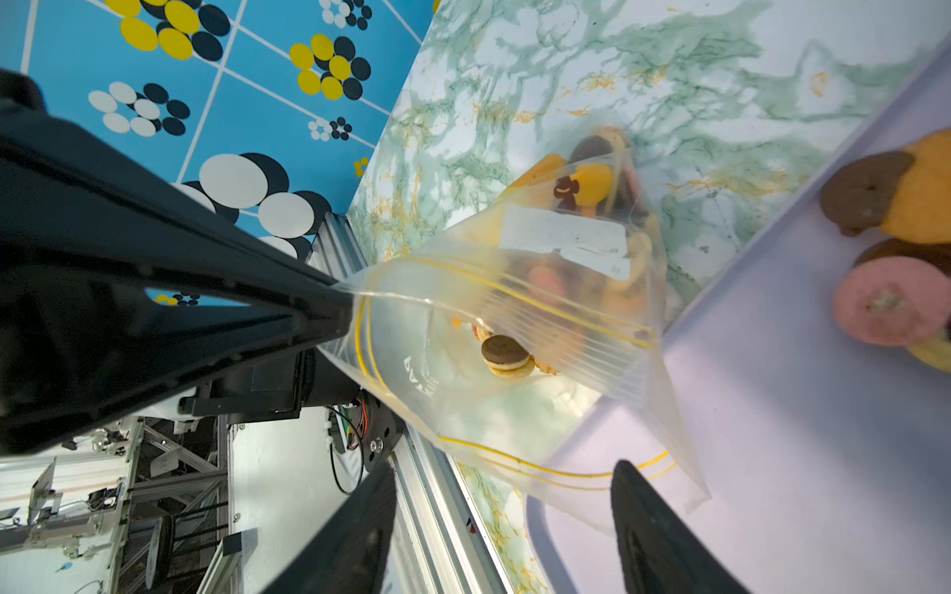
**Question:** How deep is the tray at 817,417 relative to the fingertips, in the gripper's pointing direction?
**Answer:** Still 4.2 cm.

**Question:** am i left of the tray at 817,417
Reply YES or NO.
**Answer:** YES

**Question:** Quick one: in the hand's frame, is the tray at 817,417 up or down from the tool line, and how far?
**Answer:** The gripper should go 2.0 cm down.

